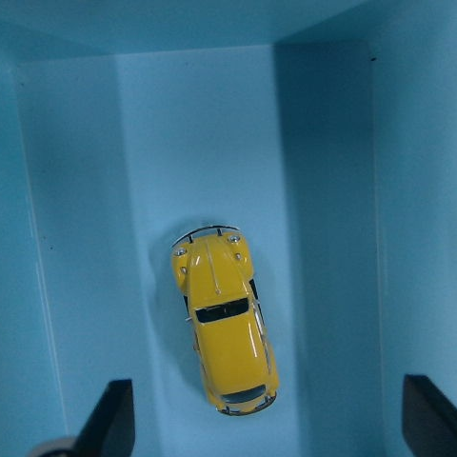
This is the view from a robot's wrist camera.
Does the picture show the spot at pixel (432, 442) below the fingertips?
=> yes
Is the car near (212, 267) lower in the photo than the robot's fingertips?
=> no
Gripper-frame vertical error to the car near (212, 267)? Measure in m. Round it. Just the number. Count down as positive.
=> -0.03
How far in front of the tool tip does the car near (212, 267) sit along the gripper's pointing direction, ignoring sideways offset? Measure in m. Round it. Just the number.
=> 0.10
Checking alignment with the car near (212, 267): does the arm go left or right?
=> left
